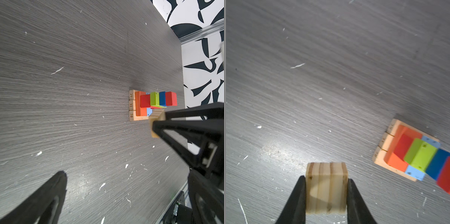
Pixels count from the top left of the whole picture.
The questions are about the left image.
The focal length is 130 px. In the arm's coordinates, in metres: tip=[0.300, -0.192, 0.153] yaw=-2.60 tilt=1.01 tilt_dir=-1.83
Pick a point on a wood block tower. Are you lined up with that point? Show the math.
Wood block tower: at (153, 101)
Where the gripper would land if lowered straight down: (52, 155)
Offset right in the image ≈ 0.177 m
Offset up in the image ≈ 0.095 m
Image right, in the arm's axes = (cos(yaw), sin(yaw)) = (cos(-2.60), sin(-2.60)) = (-0.857, -0.516)
Image up, in the arm's axes = (-sin(yaw), cos(yaw)) = (0.516, -0.857)
Move = offset right × image right + offset up × image up = 0.177 × (-0.857, -0.516) + 0.095 × (0.516, -0.857) = (-0.103, -0.173) m
Target = tip + move = (0.300, -0.192) + (-0.103, -0.173) = (0.197, -0.365) m
Distance to move = √((-0.103)² + (-0.173)²) = 0.201 m
Lined up (within 0.02 m)? 0.201 ≥ 0.02, so no
